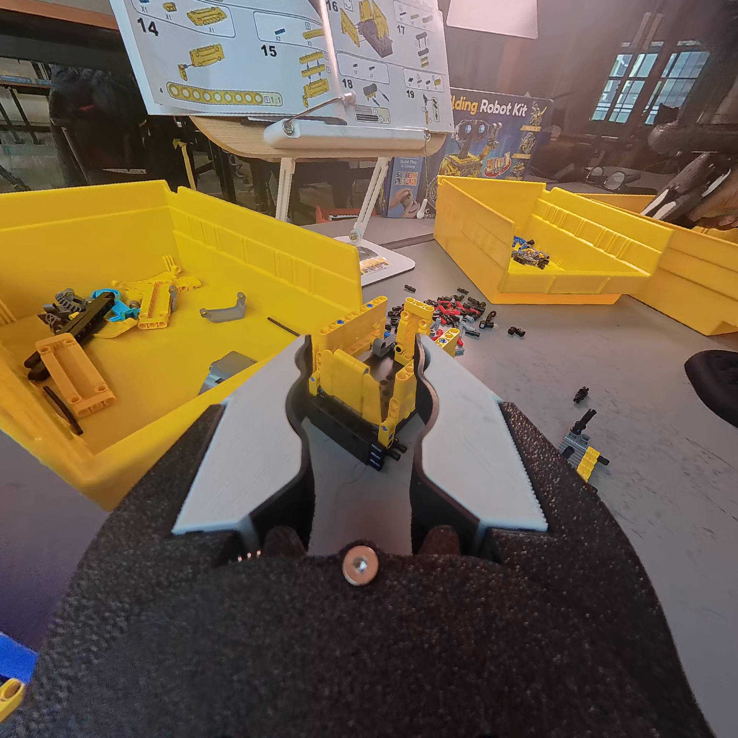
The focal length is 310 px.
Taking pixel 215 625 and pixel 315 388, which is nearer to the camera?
pixel 215 625

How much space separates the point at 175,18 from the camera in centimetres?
22.5

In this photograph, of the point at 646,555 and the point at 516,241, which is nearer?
the point at 646,555

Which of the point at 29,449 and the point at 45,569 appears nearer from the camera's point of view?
the point at 29,449

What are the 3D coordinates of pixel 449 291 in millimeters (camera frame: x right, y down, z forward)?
(113, -109, 433)

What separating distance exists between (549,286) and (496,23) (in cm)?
56.8

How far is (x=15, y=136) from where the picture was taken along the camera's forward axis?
10.812 ft

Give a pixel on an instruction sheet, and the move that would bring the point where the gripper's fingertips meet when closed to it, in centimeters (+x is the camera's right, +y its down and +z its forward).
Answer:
(279, 60), offset (-7.7, -25.0, 11.3)

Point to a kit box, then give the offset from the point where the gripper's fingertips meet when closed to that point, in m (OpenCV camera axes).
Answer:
(495,132), offset (0.254, -0.462, 0.470)

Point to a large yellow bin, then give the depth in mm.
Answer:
(239, 255), 324 mm

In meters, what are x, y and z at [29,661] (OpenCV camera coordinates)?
(-0.072, 0.062, 0.066)

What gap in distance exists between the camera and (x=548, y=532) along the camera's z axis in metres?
0.061

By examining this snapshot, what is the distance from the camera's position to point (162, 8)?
0.719 ft

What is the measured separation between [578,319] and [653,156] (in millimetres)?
3080

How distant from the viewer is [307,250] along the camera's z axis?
0.267 m

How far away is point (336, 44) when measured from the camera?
0.304 metres

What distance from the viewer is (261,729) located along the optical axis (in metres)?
0.037

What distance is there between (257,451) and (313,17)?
38.2cm

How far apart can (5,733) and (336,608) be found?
0.545 feet

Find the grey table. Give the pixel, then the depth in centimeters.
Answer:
(599, 359), 33.4 centimeters

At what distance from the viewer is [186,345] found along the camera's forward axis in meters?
0.287
